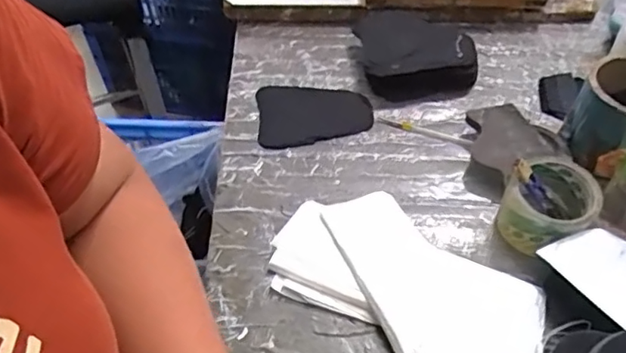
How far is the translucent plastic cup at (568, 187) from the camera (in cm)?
60.7
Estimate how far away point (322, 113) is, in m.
0.74
